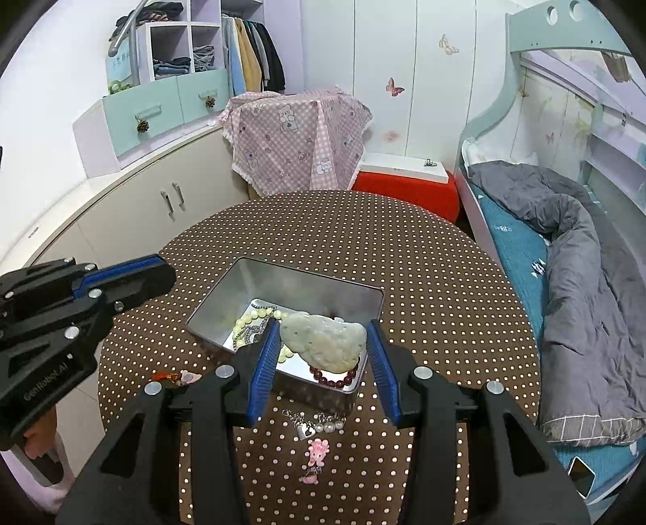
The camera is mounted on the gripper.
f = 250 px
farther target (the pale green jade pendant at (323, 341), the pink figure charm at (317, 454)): the pink figure charm
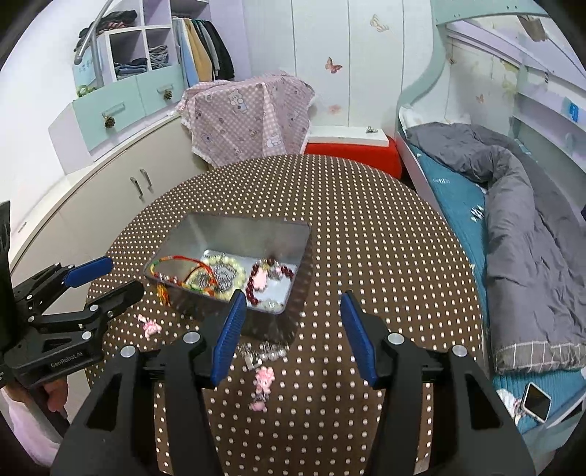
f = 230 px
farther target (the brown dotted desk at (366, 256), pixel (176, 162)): pixel (176, 162)
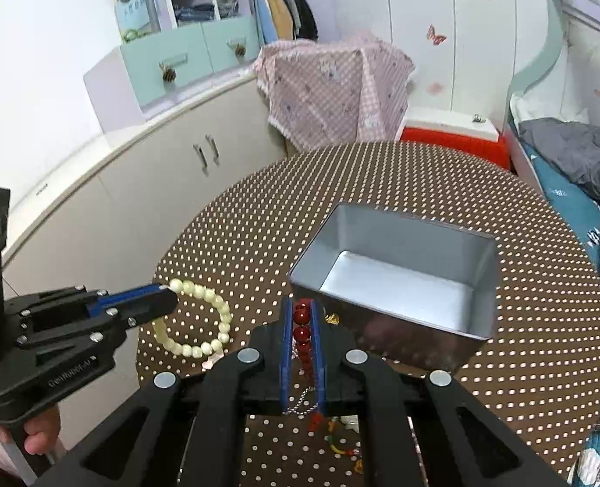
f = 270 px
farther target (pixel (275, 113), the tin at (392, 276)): pixel (275, 113)
